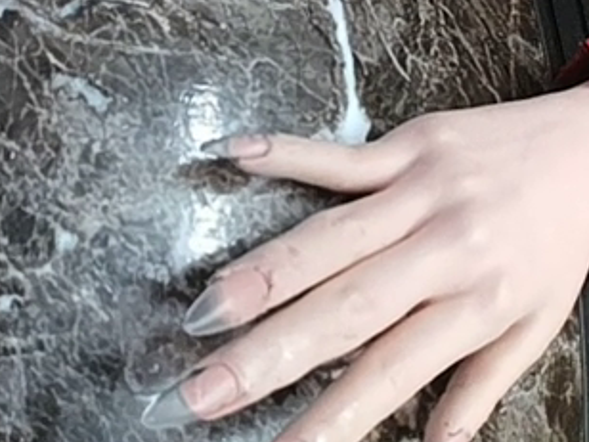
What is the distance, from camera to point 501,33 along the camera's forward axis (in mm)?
253

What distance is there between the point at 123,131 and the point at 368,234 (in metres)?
0.067

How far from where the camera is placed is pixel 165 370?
156mm

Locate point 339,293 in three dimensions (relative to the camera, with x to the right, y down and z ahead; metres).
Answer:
(0.011, 0.017, 0.154)

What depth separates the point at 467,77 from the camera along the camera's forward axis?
235mm

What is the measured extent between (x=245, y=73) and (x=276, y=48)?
15 millimetres

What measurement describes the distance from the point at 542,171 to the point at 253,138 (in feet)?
0.315

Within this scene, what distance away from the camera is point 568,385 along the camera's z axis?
0.240m

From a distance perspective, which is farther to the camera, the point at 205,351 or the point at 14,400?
the point at 205,351

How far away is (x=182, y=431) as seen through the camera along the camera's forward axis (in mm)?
156

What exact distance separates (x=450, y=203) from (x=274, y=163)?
0.051m

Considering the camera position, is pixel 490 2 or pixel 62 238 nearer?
pixel 62 238

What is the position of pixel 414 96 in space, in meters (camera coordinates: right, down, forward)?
(0.041, -0.041, 0.218)

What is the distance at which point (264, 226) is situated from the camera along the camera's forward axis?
178 mm

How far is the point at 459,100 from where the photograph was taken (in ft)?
0.756

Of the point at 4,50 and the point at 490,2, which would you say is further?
the point at 490,2

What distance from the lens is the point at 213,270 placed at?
0.550 ft

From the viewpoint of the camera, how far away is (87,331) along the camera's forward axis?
14.7 cm

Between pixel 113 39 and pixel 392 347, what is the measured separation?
0.351 ft

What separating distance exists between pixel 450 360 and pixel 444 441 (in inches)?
0.91

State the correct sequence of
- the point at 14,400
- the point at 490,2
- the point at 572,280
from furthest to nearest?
the point at 490,2, the point at 572,280, the point at 14,400

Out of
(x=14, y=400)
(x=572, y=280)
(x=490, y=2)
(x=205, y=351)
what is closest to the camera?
(x=14, y=400)

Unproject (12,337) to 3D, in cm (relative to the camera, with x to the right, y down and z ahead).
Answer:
(-6.3, 2.7, 13.7)
